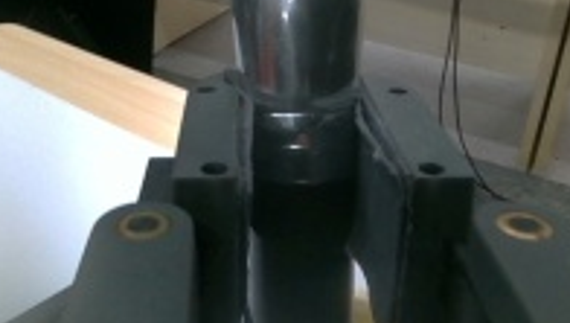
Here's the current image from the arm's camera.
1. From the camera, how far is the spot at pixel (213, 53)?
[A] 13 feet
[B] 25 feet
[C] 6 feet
C
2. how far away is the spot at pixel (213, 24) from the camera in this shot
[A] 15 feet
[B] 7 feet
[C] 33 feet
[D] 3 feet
B
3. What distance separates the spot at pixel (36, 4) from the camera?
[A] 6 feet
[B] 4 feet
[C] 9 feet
B
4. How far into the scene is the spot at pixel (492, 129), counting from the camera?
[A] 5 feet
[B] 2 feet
A
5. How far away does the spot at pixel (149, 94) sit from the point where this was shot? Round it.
2 feet
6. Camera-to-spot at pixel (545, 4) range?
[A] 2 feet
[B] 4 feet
B
